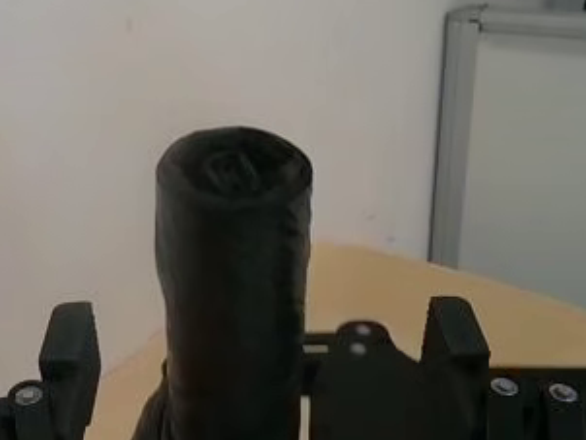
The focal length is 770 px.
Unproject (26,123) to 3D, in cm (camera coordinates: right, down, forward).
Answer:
(-13.7, -5.0, 38.5)

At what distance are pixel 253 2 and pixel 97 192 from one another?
0.563ft

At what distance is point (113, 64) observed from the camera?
426 millimetres

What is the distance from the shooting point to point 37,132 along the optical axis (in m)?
0.393

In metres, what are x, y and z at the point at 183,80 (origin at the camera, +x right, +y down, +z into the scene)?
(-0.069, -0.087, 0.479)

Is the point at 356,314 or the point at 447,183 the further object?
the point at 447,183

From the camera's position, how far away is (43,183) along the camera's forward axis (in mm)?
404

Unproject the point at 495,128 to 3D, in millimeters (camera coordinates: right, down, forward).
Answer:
(197, -88, 769)

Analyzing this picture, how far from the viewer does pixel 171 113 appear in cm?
48.0

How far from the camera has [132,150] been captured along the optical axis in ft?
1.504

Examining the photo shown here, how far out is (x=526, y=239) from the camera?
31.21 inches

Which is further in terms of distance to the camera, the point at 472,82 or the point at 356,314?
the point at 472,82

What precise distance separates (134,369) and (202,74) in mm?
196

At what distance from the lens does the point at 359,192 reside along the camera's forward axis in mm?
747

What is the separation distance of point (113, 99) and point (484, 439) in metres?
0.340

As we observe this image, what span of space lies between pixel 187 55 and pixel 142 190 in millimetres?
88

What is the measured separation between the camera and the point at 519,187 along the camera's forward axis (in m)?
0.777

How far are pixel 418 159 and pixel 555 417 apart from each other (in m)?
0.719

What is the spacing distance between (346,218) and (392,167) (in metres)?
0.098

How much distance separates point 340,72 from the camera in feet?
2.142
